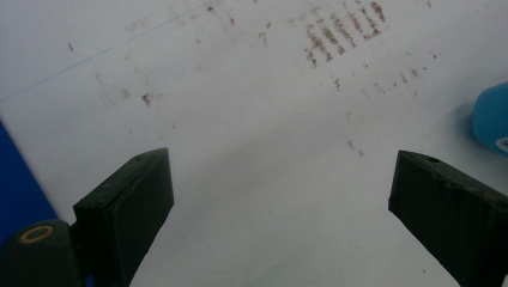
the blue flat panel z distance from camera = 15.7 centimetres
